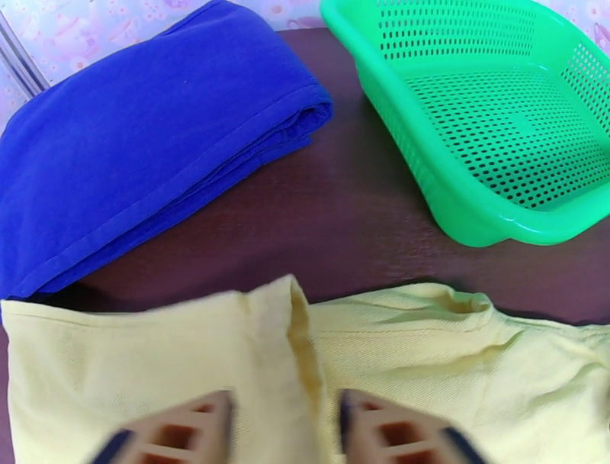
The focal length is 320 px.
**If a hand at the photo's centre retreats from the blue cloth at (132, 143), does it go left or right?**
Right

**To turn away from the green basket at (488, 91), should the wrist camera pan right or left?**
Left

